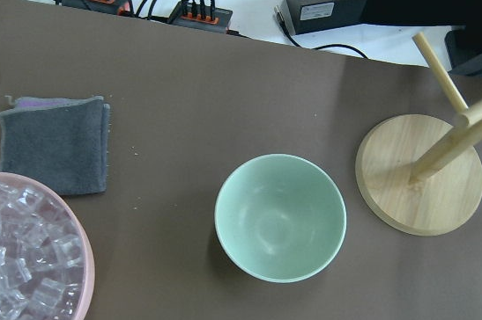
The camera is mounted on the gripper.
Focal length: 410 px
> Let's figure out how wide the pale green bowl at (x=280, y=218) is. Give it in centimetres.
13.5 cm.
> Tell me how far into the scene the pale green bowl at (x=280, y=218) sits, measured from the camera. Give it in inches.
18.1 in.
